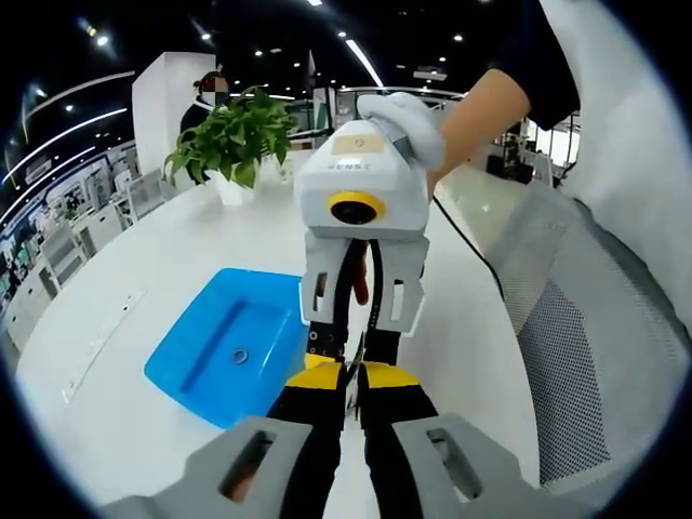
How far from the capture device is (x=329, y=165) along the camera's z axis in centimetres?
9.5

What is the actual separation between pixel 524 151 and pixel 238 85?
6680 mm

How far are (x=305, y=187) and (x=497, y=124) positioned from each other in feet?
0.688

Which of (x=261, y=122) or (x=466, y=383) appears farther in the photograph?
(x=261, y=122)

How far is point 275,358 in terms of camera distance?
0.175 m

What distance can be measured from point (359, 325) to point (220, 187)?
59.8 cm

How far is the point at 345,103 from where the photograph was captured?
15.971ft

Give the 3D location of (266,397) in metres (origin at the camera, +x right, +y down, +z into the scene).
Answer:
(-0.069, 0.112, 0.154)

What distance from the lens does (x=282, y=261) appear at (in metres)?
0.357

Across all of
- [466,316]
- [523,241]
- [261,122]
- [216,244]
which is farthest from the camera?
[261,122]

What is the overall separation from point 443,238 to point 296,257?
26.6 cm

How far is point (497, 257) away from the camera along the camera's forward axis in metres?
0.331

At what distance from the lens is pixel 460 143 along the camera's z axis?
7.03 inches

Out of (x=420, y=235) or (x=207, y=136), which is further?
(x=207, y=136)

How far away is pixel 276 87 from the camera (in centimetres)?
407.0

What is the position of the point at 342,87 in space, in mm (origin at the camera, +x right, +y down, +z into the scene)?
(-219, -4362, 4538)

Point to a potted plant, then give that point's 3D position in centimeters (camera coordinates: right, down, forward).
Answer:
(233, 134), at (-27.4, -29.3, 42.2)

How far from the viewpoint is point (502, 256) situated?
0.322 metres
